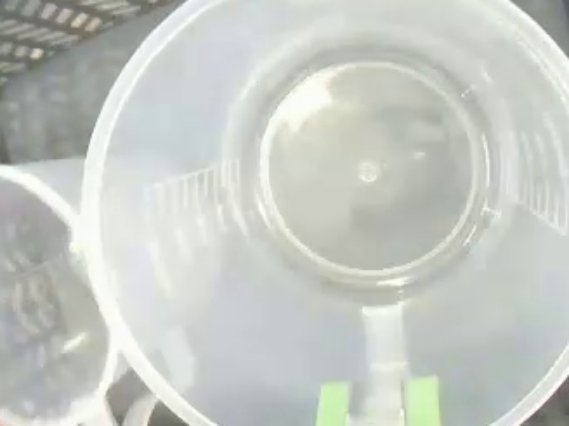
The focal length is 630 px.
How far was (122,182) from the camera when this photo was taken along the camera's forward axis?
0.411ft

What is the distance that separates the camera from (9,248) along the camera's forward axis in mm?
247

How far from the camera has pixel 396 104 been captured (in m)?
0.195

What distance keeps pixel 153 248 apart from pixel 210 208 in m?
0.034

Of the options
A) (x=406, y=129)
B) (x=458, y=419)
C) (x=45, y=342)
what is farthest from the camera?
(x=45, y=342)

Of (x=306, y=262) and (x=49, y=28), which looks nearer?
(x=306, y=262)

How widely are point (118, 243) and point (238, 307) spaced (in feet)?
0.165

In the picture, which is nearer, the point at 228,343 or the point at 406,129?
the point at 228,343

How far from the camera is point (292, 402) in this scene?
143 millimetres

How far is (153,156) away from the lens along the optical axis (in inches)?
5.35

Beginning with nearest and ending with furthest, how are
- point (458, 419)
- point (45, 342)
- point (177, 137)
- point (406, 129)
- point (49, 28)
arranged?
1. point (458, 419)
2. point (177, 137)
3. point (406, 129)
4. point (45, 342)
5. point (49, 28)

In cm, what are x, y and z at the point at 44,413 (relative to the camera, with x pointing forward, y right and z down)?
(20.9, -8.8, 7.1)

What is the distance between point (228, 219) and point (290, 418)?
6.6 centimetres

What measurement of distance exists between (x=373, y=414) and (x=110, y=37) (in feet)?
0.759

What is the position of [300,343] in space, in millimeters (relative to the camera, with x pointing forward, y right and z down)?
(171, 4, 36)

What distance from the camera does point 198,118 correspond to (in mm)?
150

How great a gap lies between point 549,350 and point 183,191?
0.093 m

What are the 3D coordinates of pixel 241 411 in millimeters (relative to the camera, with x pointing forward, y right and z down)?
(131, -10, 43)

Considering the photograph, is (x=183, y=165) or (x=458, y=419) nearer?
(x=458, y=419)

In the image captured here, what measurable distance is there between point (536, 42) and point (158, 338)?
0.313ft

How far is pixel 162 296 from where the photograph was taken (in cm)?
13.8

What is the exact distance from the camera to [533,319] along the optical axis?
128 millimetres

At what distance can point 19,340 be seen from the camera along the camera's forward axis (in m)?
0.239
